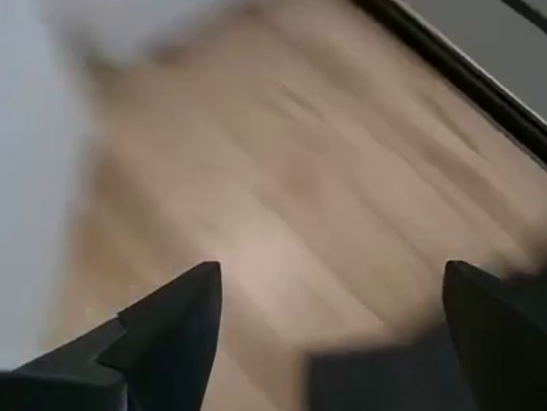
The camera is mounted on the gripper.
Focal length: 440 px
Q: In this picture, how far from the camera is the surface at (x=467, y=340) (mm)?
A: 91 millimetres.
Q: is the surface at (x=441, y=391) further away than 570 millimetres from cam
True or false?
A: False.
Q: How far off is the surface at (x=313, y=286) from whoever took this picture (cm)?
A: 38.4 centimetres.
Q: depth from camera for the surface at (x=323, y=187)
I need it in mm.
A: 422 millimetres.
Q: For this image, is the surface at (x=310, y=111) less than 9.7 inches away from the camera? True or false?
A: False.
